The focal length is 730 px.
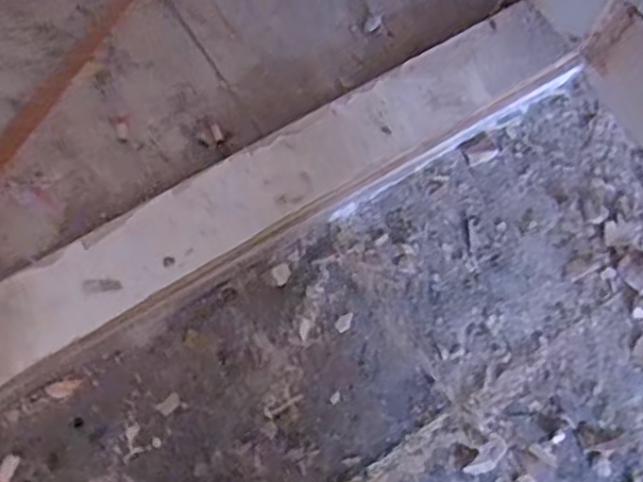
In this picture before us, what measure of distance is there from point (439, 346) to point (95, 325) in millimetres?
275

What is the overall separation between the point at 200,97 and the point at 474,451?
38.4cm

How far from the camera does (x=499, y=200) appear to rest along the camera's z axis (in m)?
0.659

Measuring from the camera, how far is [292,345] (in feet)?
1.949

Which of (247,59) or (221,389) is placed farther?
(247,59)

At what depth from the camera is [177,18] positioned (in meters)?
0.701

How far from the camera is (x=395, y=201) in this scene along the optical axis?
25.49 inches

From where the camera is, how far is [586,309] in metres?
0.624

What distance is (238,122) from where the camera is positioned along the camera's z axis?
641 millimetres

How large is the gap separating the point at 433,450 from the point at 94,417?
26.5cm

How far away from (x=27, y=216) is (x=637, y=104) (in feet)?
1.878

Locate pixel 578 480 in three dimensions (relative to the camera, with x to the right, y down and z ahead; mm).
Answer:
(201, 188, 569)

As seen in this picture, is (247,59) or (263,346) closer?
(263,346)

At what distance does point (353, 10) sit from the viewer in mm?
693

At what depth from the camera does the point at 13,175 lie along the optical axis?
2.016ft

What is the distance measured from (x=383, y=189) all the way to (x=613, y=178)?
21.6cm

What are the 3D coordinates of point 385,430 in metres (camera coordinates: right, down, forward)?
(0.050, 0.149, 0.568)

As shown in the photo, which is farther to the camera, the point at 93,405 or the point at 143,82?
the point at 143,82

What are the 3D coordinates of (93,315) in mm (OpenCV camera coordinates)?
(-172, 56, 545)

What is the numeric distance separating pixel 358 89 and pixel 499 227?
0.176m

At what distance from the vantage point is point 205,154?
0.625m
